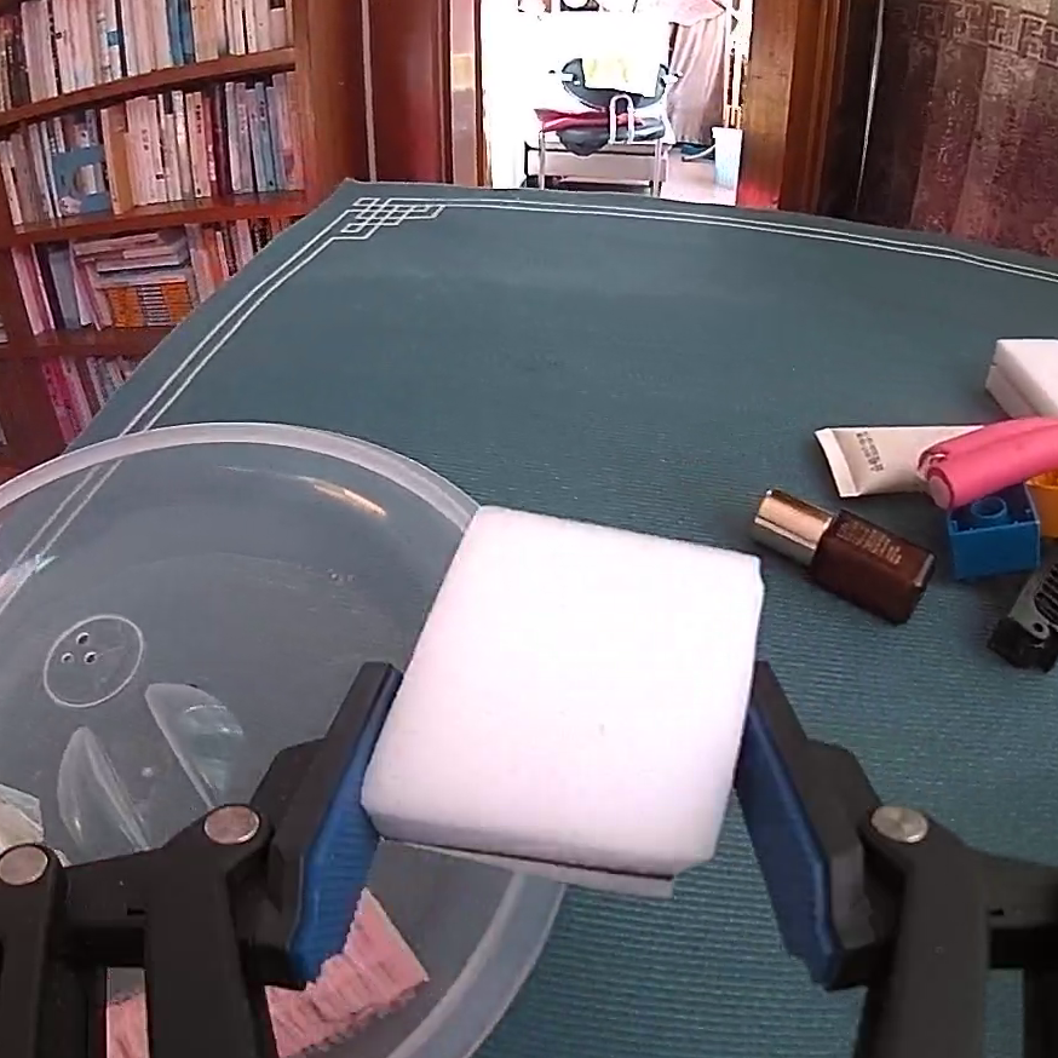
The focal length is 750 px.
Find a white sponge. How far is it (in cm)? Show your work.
Location: (579, 694)
Opposite edges: (407, 669), (741, 734)
Apparent size = sqrt((741 - 407)^2 + (734 - 669)^2) = 340 px
Real size: about 4.8 cm
Depth = focal length * real size / apparent size = 750 * 4.8 / 340 = 10.6 cm
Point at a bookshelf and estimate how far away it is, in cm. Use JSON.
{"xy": [95, 149], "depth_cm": 109.9}
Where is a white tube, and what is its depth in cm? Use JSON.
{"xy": [875, 458], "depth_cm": 26.3}
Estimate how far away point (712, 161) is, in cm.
362.6
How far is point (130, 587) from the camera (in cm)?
21.8
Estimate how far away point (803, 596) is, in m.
0.230
